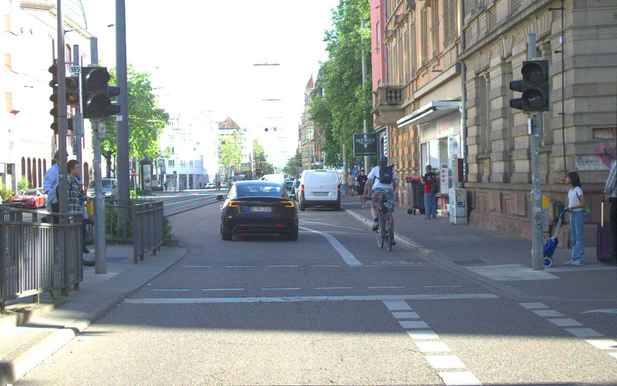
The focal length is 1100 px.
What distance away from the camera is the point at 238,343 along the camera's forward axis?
9552mm

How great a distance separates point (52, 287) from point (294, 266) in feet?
22.5

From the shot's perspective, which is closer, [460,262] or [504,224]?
[460,262]

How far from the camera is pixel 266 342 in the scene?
31.5 ft

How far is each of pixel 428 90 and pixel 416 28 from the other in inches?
229

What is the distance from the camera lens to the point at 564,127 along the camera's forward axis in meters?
21.2

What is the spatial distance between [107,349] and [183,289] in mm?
4968

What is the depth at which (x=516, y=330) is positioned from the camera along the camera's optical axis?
33.1ft

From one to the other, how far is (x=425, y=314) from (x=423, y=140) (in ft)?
111

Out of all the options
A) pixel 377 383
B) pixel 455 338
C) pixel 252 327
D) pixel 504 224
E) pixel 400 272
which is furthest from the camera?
pixel 504 224

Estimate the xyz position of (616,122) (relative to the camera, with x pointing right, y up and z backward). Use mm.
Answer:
(5531, 1181, -19649)

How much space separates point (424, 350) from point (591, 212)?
8329 millimetres

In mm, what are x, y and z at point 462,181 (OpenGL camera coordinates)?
(4554, 216, -32116)

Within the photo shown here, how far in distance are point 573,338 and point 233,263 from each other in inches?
387

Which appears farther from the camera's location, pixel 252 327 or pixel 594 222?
pixel 594 222

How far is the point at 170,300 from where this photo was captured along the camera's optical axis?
512 inches

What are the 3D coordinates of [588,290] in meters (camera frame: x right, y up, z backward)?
(3.48, -1.23, -13.55)

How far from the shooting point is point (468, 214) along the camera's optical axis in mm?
30413

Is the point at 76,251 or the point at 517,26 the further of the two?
the point at 517,26

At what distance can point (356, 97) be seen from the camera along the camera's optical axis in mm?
70228

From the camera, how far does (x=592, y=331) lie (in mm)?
10079

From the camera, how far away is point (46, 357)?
8.66 metres

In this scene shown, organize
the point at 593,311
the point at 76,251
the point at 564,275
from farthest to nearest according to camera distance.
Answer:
the point at 564,275 → the point at 76,251 → the point at 593,311
